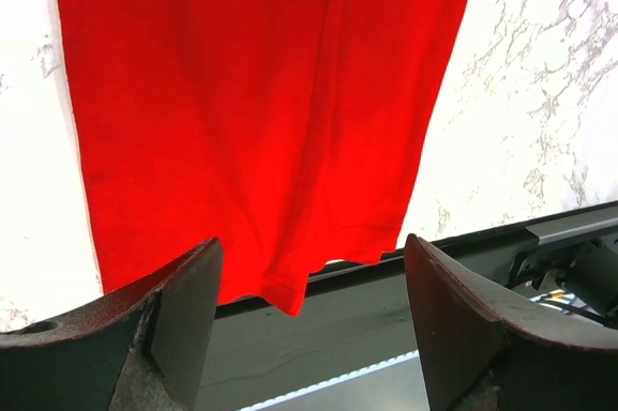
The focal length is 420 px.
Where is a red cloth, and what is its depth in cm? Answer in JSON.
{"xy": [256, 78], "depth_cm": 22.1}
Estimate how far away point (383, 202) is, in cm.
30.3
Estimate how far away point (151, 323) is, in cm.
8.9
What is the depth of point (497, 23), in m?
0.273
